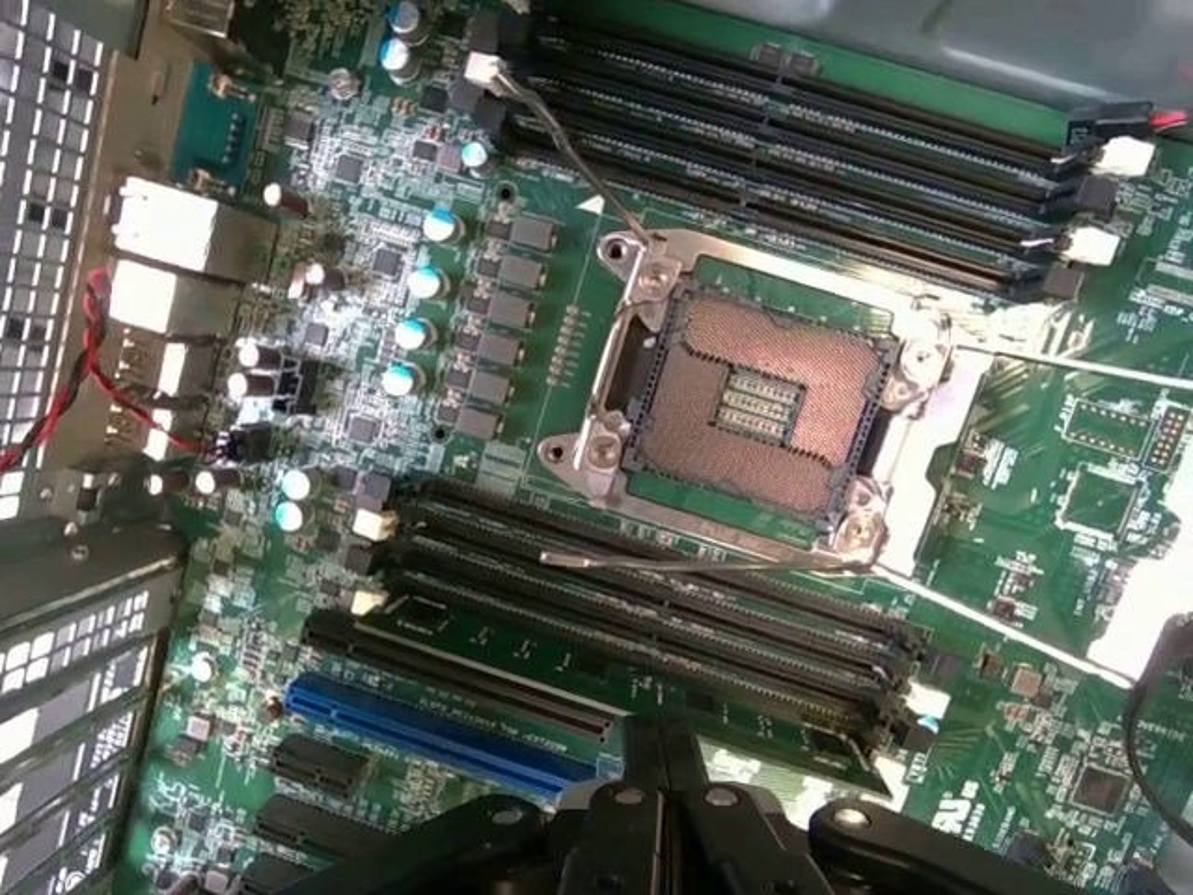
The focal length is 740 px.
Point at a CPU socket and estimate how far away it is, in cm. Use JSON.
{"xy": [742, 401], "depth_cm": 19.5}
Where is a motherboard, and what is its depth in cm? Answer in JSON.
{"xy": [519, 439], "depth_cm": 20.2}
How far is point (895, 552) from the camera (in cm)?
18.8
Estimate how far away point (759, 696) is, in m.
0.203
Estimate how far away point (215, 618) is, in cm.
21.6
